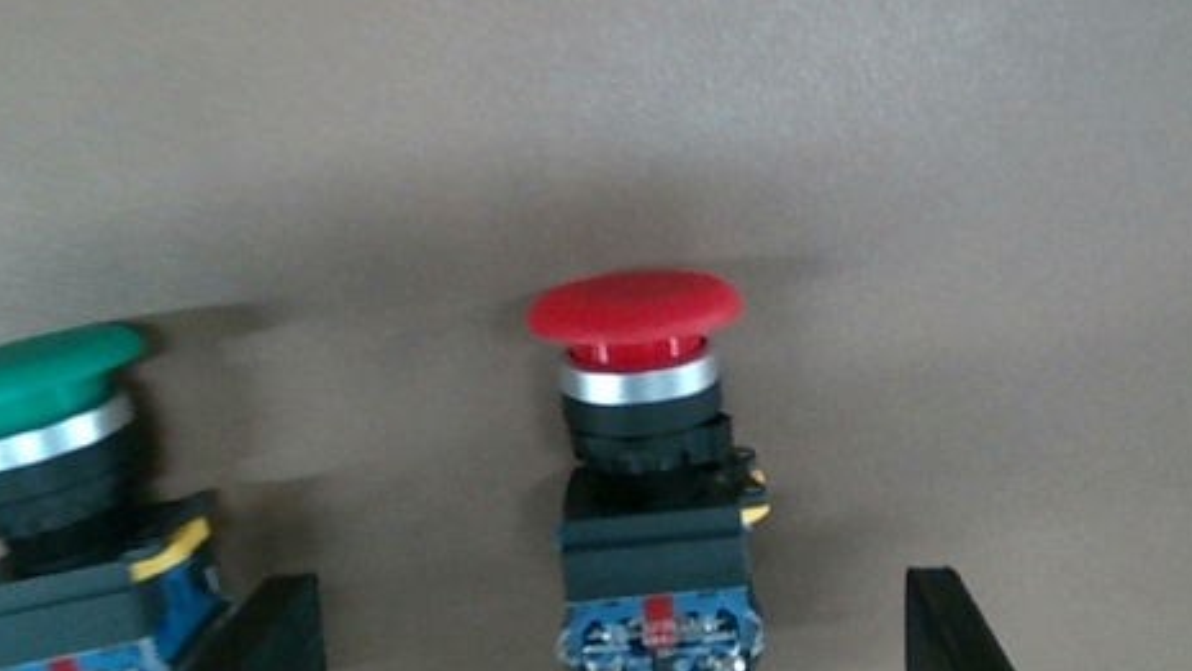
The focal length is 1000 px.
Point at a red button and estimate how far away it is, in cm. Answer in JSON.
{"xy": [630, 320], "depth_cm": 17.8}
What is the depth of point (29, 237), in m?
0.198
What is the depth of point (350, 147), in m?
0.199
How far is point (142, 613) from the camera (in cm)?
18.0
